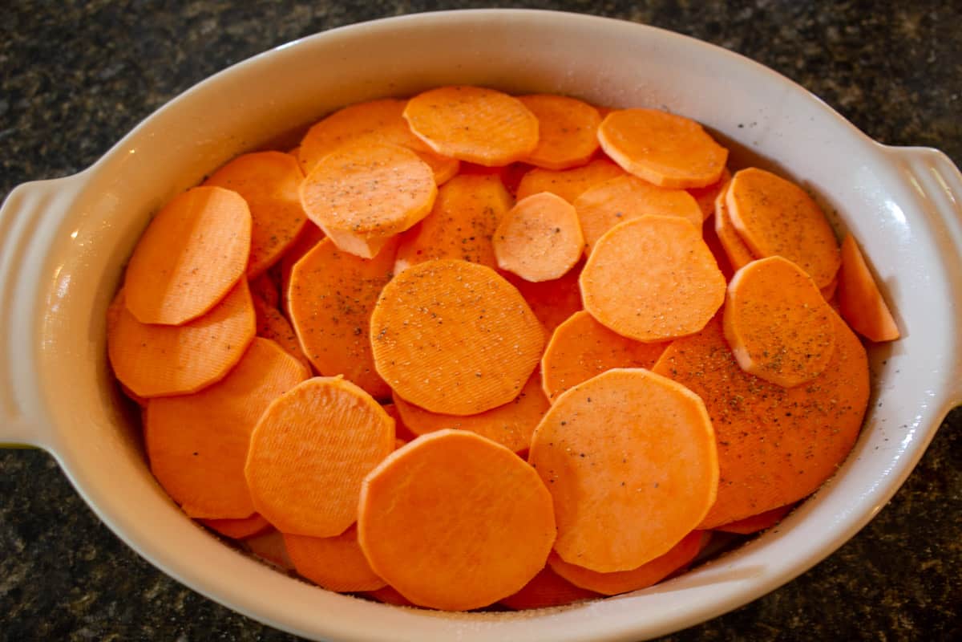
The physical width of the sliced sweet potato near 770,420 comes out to 6.9 cm.
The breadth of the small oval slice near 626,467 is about 6.1 cm.
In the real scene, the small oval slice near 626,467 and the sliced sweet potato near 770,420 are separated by 5.1 cm, point to point.
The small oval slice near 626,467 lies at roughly 34.8 cm from the camera.
